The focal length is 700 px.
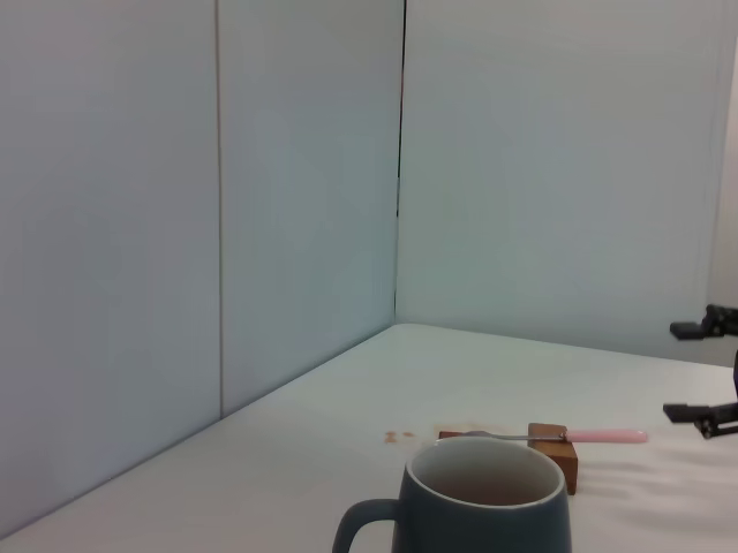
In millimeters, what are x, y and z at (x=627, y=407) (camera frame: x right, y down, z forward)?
(258, 124, 686)

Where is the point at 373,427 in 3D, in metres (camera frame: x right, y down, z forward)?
(0.010, 0.132, 0.623)

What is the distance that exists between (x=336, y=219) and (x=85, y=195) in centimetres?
36.2

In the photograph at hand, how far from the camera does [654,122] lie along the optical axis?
83.1 centimetres

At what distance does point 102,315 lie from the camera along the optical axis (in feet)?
1.636

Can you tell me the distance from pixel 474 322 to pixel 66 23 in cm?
64.7

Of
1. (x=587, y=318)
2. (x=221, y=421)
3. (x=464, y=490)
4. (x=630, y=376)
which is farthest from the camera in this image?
(x=587, y=318)

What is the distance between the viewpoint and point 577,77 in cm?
85.2

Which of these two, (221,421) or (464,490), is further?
(221,421)

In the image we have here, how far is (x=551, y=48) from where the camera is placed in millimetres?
856

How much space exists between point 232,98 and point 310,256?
0.206 metres

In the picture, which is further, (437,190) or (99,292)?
(437,190)

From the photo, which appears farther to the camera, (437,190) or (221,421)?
(437,190)

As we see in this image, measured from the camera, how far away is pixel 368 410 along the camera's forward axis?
66.2 cm

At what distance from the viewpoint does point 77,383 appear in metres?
0.485

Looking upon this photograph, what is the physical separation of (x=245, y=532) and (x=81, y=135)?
0.281 m

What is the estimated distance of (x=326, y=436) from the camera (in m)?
0.604

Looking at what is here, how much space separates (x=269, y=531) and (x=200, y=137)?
0.310 meters

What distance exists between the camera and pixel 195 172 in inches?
22.50

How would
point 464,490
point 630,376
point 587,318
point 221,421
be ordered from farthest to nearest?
1. point 587,318
2. point 630,376
3. point 221,421
4. point 464,490

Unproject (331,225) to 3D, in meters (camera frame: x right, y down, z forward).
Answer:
(-0.033, -0.061, 0.791)

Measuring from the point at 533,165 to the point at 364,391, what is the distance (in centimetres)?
37.7

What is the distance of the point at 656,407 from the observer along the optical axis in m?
0.687
